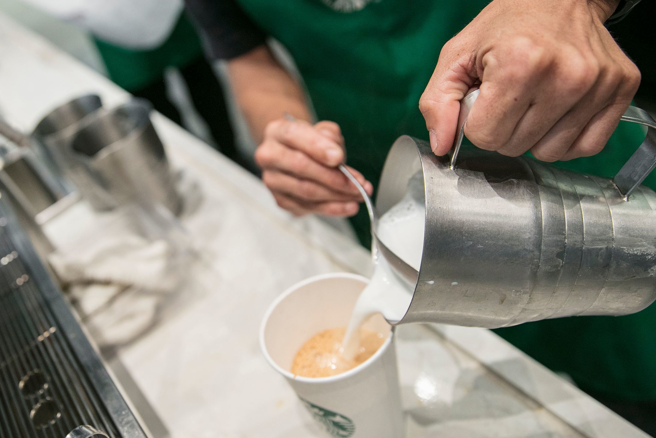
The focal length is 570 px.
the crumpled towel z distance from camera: 82 centimeters
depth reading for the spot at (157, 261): 84 centimeters
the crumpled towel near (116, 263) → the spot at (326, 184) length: 33 centimeters
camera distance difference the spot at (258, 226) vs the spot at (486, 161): 43 centimeters
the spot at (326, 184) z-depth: 73 centimeters
